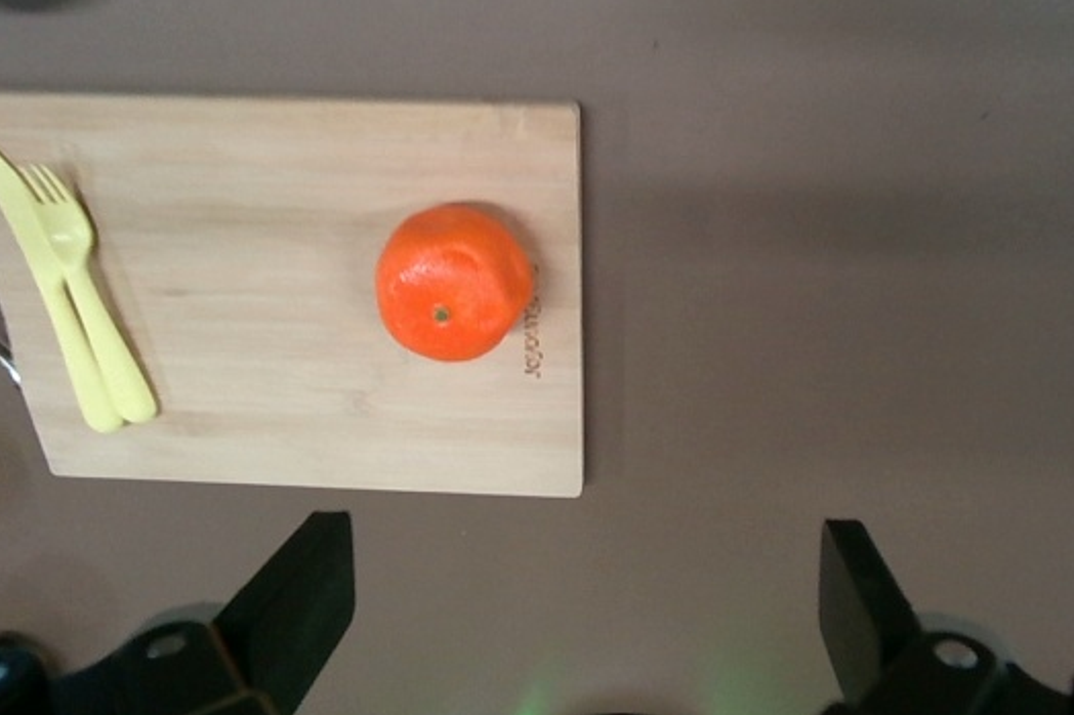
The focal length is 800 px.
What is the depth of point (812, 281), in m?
0.43
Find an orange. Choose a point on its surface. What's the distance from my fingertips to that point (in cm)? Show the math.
Where the fingertips would meet: pixel (587, 563), depth ~ 16.4 cm
Orange: pixel (456, 283), depth ~ 36.5 cm
Forward = object depth - fingertip depth = 36.5 - 16.4 = 20.1 cm
Right of the fingertips ~ -7.3 cm
Down from the fingertips ~ -5.3 cm
Distance = sqrt(forward**2 + right**2 + down**2) = sqrt(20.1**2 + (-7.3)**2 + (-5.3)**2) = 22.0 cm
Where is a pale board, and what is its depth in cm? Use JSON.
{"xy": [246, 214], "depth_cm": 41.0}
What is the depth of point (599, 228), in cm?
42.3
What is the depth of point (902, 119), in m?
0.40
